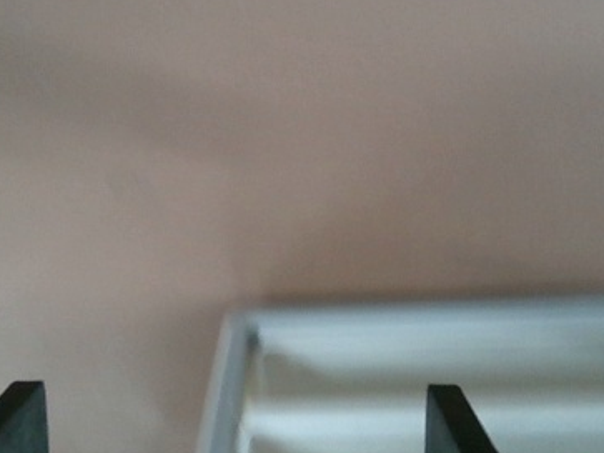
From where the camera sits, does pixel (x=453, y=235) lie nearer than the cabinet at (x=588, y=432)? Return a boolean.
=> false
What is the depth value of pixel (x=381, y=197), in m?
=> 0.36 m
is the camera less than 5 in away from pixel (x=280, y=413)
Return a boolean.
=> false
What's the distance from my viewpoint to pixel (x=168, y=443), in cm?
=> 47 cm
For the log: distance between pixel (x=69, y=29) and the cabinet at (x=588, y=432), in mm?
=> 327 mm
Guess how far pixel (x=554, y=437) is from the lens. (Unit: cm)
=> 32 cm
